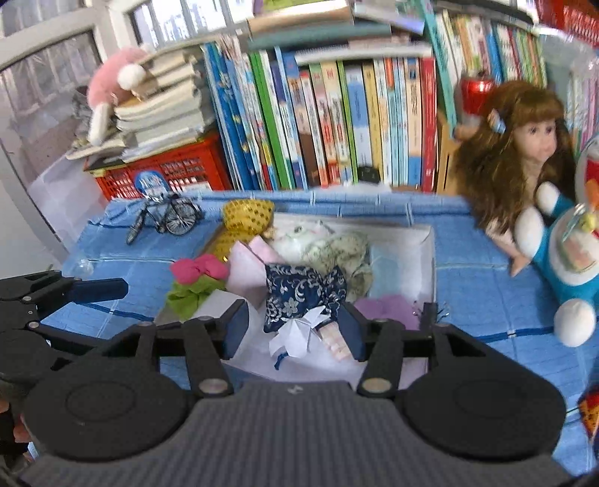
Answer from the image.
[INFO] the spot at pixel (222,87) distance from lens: 38.6cm.
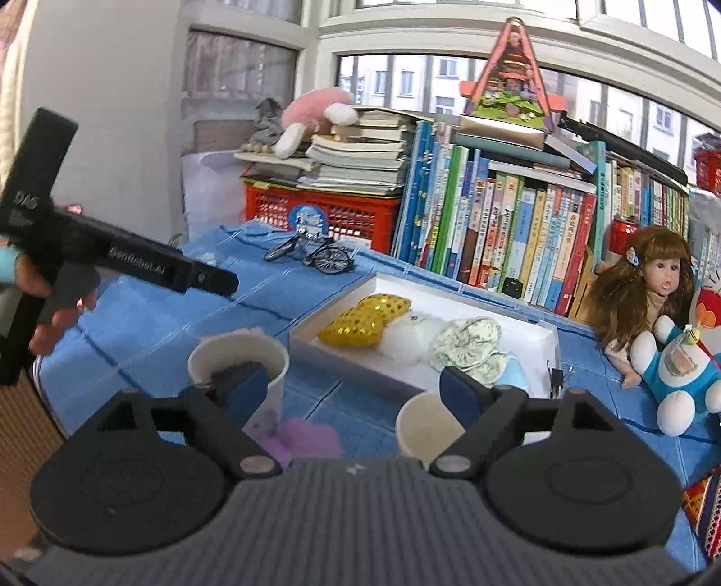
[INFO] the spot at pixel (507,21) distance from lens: 46.0cm.
